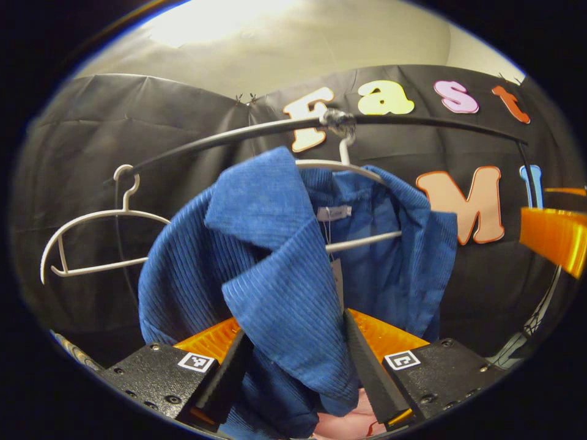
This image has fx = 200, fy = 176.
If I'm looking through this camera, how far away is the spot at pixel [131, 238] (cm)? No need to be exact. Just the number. 43
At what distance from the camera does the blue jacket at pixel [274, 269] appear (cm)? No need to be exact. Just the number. 10
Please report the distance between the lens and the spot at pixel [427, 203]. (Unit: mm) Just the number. 201
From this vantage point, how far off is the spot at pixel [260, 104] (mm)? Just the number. 981
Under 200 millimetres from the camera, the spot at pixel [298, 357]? yes
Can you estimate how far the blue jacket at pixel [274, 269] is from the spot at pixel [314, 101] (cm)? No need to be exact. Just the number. 93
